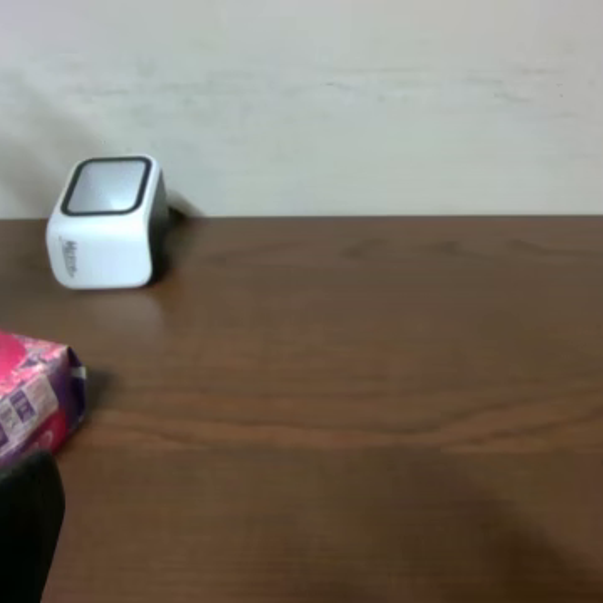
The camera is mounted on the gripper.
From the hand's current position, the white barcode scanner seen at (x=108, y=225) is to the left.
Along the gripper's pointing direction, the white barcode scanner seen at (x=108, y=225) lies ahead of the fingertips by 367 millimetres.
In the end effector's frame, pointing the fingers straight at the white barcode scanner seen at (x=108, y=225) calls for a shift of 188 millimetres left and 61 millimetres down.
